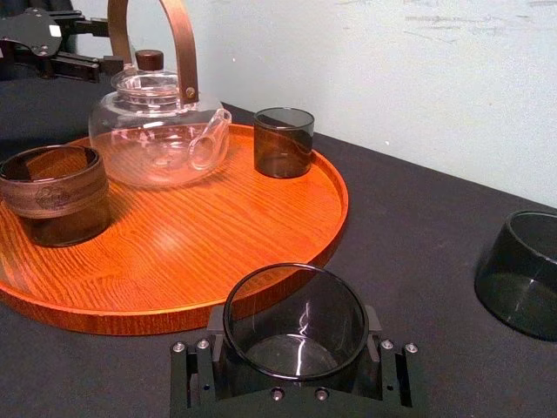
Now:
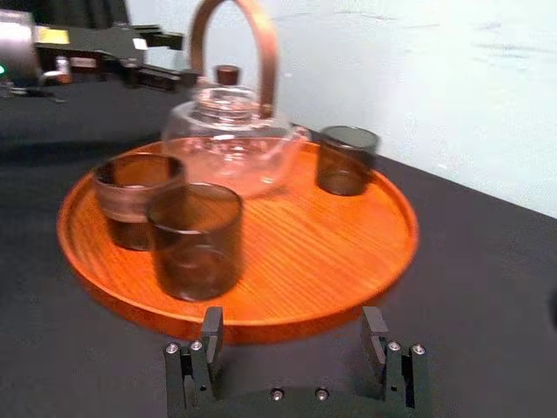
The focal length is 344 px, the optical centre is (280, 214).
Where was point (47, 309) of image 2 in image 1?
out of view
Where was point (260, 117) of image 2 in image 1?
[184, 102]
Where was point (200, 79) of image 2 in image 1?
[126, 66]
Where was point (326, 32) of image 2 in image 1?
[266, 12]
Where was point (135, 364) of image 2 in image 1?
[39, 364]
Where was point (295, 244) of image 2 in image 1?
[225, 229]
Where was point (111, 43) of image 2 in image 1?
[21, 30]
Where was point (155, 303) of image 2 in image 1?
[68, 300]
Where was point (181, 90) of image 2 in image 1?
[104, 78]
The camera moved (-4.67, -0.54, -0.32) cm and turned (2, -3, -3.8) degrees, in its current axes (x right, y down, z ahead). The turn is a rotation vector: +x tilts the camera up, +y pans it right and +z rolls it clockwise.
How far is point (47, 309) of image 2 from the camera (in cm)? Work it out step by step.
Match in image 1: out of view, so can't triangulate
Depth ≈ 22.8 cm
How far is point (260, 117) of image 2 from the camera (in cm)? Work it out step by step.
Match in image 1: (184, 102)
Lens distortion: small
Corrected for the turn = (184, 102) rotated by (-2, 3, 3.8) degrees = (211, 111)
Disparity in x = 211 - 260 = -49 px
Pixels from centre = 211 - 280 = -69 px
Depth = (focal length · move right - pixels from centre · move ahead) / disparity = (344 · (-4.67) - (-69) · (-0.32)) / (-49) = (-1606.48 - 22.08) / (-49) = -1628.56 / (-49) = 33.2 cm
